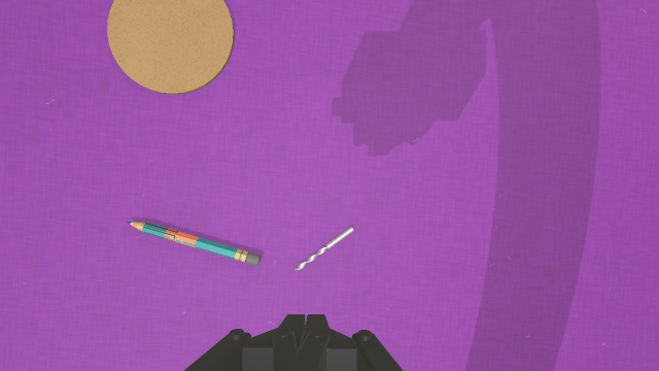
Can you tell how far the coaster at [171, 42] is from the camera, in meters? roughly 0.27 m
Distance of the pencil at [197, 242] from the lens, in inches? roughly 11 in
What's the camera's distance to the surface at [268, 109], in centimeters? roughly 28 cm
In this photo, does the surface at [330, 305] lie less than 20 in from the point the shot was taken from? yes
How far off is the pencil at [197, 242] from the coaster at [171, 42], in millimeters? roughly 164 mm
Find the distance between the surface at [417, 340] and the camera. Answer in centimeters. roughly 29 cm
